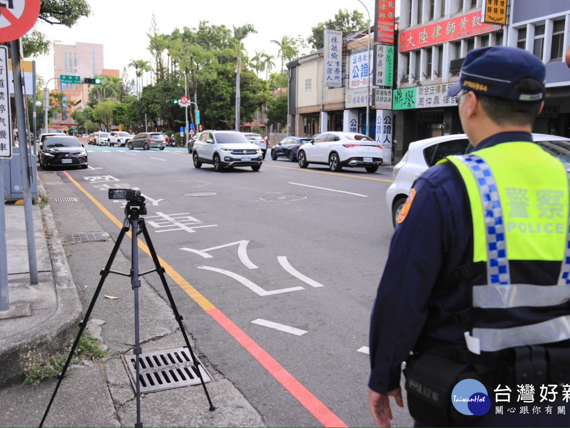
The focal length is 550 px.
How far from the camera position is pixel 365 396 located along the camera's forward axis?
3.53 m

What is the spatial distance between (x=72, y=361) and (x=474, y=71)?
3467 millimetres

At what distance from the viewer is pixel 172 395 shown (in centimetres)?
363

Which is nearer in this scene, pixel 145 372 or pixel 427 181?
pixel 427 181

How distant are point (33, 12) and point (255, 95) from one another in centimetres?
5748

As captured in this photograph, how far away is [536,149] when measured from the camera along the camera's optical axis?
169 cm

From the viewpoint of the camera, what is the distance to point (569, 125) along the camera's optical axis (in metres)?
24.3

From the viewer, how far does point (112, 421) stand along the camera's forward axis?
3.25 metres

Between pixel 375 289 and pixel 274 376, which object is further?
pixel 375 289

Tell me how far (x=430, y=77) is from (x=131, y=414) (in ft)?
92.2

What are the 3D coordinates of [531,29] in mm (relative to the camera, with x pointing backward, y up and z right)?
(-22525, 7573, 10125)

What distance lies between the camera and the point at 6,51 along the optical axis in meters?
4.69

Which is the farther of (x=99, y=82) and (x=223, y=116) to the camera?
(x=223, y=116)

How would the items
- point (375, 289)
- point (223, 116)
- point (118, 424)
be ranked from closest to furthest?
point (118, 424) < point (375, 289) < point (223, 116)

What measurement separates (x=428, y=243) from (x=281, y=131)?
186 feet

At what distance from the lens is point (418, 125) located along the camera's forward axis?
31.4 m

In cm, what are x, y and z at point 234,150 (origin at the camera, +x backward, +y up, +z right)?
(-2112, 244, -192)

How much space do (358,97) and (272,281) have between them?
95.7 ft

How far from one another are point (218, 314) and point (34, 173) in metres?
8.31

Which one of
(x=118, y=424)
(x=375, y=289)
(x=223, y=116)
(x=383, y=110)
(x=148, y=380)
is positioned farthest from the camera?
(x=223, y=116)

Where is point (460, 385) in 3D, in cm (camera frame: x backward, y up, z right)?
(-160, -50, 51)

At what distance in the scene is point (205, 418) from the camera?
3.31m

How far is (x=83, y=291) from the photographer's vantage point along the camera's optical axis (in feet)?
19.1
